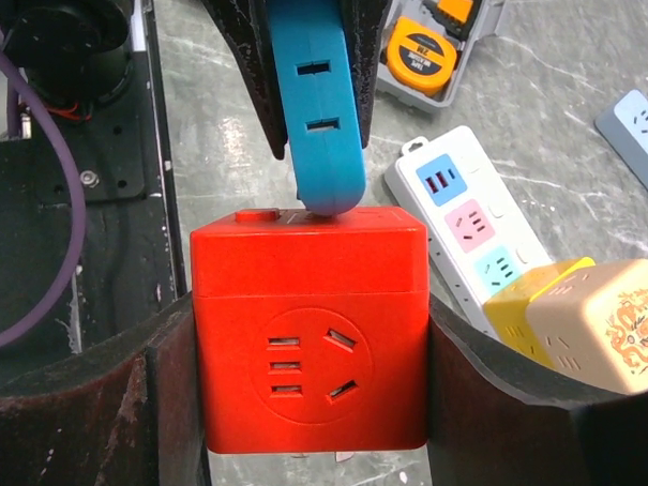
<question>To get the plug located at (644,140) out of the picture by the longest sideways route, do I slide it left or right?</question>
<answer>left</answer>
<question>If the plug were nudged slightly to the right in the image, would the gap between it and the tape measure in the photo shrink?</question>
<answer>no</answer>
